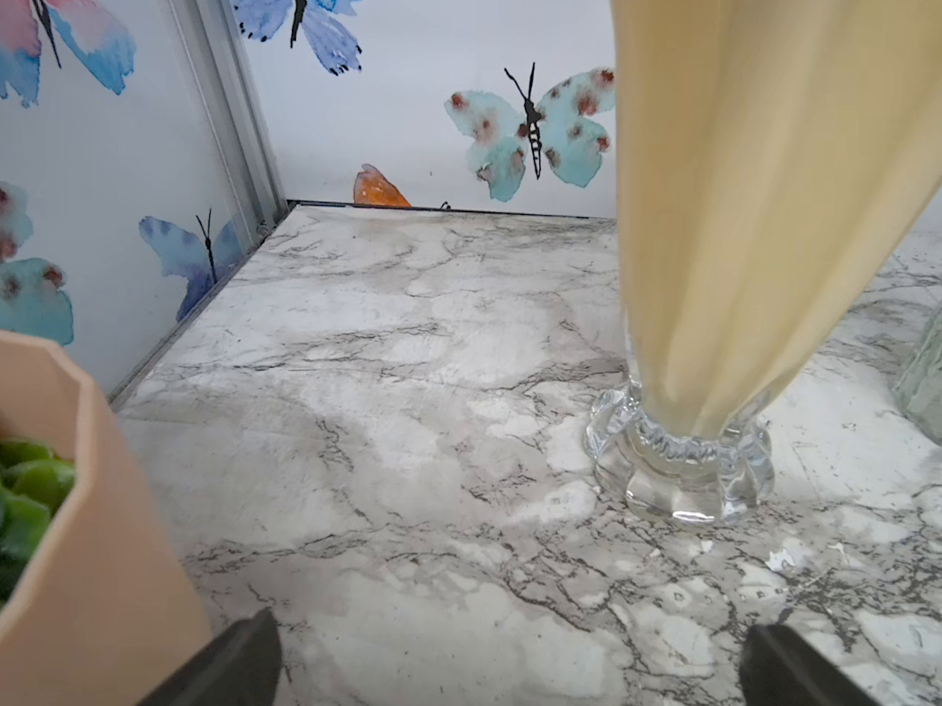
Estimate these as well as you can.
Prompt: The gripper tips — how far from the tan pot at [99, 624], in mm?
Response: Something like 77mm.

